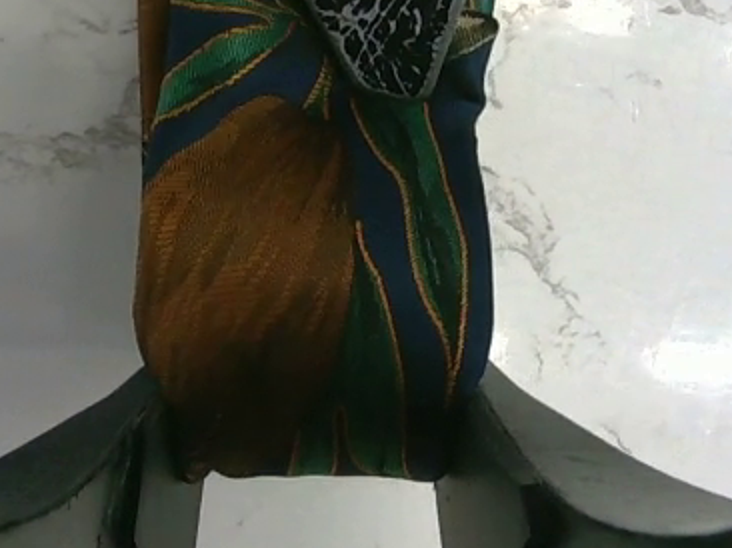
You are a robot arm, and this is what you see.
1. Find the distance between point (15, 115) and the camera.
135 millimeters
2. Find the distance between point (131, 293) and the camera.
149 millimeters
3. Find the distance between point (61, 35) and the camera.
134 millimeters
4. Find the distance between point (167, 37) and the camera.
117 millimeters
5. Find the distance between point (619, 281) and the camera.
176 millimeters
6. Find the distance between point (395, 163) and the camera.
117 millimeters
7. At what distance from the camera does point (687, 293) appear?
181 millimeters
